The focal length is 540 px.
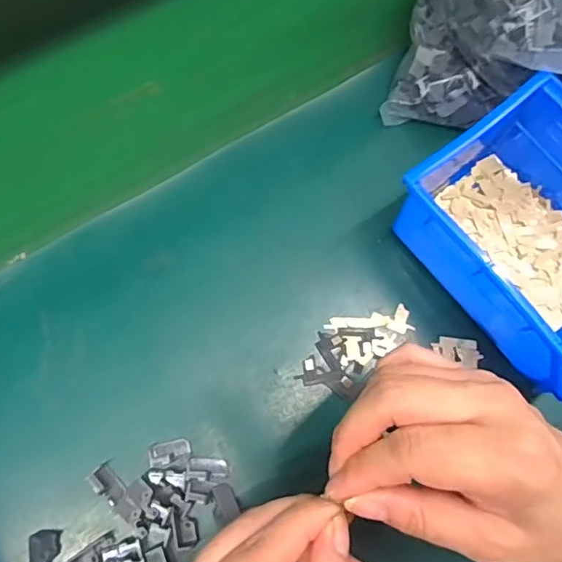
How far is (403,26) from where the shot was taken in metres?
0.364

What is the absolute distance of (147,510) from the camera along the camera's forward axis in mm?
281

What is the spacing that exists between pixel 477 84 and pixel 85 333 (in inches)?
10.95

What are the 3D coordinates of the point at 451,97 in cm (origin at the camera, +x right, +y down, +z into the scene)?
(10.5, -11.5, 33.9)

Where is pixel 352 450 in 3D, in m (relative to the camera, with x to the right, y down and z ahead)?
(0.028, 0.066, 0.215)

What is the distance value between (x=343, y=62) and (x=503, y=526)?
11.77 inches

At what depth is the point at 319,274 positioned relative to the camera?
33.2 centimetres

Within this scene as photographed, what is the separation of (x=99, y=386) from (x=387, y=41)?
0.287m

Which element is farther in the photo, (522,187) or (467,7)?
(522,187)

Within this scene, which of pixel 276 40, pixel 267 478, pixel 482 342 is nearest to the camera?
pixel 267 478

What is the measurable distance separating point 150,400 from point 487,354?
0.199 m

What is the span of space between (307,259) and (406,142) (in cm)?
10.5

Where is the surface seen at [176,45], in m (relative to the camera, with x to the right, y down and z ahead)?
(-0.077, -0.171, 0.390)

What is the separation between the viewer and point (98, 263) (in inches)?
12.61

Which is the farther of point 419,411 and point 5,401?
point 5,401

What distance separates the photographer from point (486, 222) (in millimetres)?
339

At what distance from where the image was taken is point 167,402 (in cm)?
30.6

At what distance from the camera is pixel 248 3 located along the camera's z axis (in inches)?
15.86

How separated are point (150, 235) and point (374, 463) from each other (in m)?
0.193

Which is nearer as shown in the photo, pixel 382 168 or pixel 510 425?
pixel 510 425

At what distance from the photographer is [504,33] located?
0.978ft

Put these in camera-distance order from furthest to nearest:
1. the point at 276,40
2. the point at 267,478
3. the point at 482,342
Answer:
1. the point at 276,40
2. the point at 482,342
3. the point at 267,478

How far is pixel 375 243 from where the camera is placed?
1.124ft
